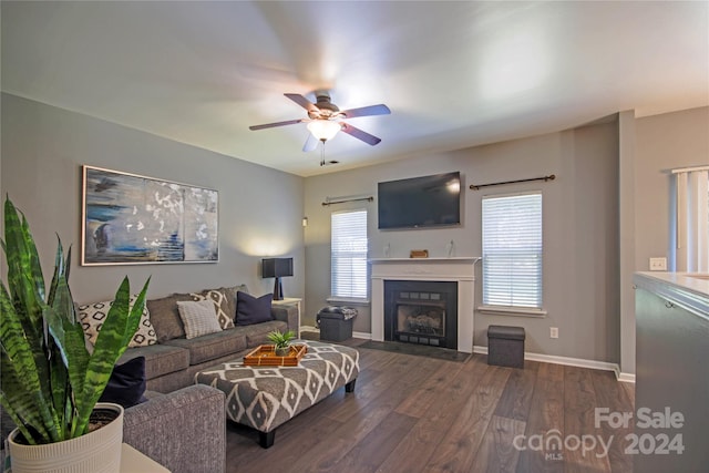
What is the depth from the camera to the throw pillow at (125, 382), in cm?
145.1
